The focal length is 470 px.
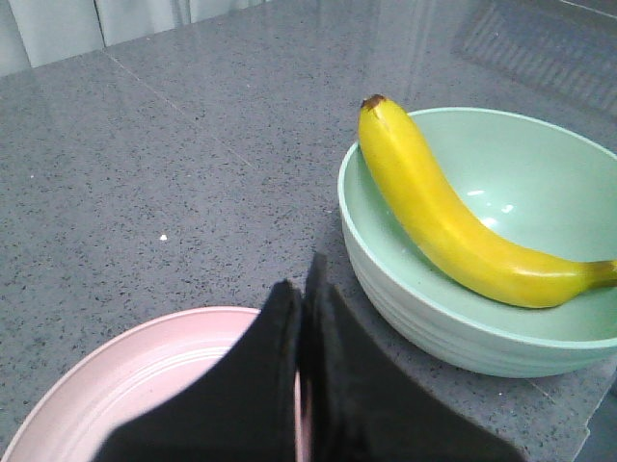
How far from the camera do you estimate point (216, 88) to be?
0.55m

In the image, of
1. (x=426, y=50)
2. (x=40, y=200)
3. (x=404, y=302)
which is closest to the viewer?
(x=404, y=302)

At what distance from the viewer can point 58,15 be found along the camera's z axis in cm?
54.5

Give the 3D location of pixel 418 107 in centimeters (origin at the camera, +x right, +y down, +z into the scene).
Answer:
(12.3, -11.5, 53.0)

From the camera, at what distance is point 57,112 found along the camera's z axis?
0.49 m

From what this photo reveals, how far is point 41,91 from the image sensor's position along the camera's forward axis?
521 mm

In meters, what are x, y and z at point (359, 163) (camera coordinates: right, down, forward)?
(0.033, -0.031, 0.315)

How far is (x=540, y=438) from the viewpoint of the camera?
271 mm

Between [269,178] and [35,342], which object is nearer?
[35,342]

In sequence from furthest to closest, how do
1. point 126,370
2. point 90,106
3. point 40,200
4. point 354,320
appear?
point 90,106 > point 40,200 > point 126,370 > point 354,320

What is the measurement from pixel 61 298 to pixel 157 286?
2.51 inches

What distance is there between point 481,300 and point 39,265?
31.7 cm

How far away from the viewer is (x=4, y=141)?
17.87 inches

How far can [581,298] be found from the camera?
306mm

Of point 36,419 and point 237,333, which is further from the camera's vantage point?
point 237,333

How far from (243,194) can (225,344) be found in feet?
0.51

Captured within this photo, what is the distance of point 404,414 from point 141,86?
54.6 cm

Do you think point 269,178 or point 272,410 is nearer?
point 272,410

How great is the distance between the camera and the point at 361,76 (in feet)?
1.90

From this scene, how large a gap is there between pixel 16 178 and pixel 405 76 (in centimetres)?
43.0

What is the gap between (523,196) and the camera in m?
0.36

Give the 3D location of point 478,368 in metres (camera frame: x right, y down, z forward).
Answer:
(0.085, 0.079, 0.238)

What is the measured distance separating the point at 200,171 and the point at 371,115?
0.20 meters
